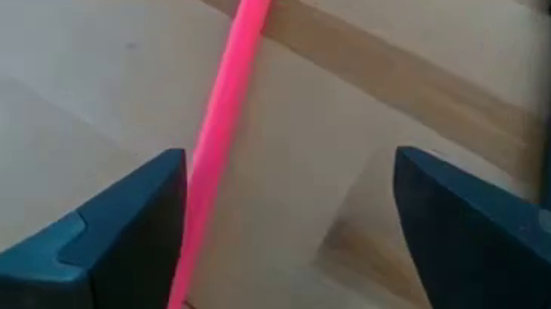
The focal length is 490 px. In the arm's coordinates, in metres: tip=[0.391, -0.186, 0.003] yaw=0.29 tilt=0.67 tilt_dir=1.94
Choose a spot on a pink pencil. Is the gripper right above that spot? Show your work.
Pink pencil: at (230, 89)
Spot straight below the gripper: (295, 174)
Error right in the image ≈ -0.017 m
Error up in the image ≈ 0.022 m
Image right, in the arm's axes = (cos(yaw), sin(yaw)) = (cos(0.29), sin(0.29)) = (0.958, 0.286)
Image up, in the arm's axes = (-sin(yaw), cos(yaw)) = (-0.286, 0.958)
Move = error right · image right + error up · image up = -0.017 · (0.958, 0.286) + 0.022 · (-0.286, 0.958) = (-0.023, 0.016) m
Goal = tip + move = (0.391, -0.186) + (-0.023, 0.016) = (0.368, -0.170) m
Length of the move = √((-0.023)² + 0.016²) = 0.028 m
Lined up (within 0.02 m)? 0.028 ≥ 0.02, so no
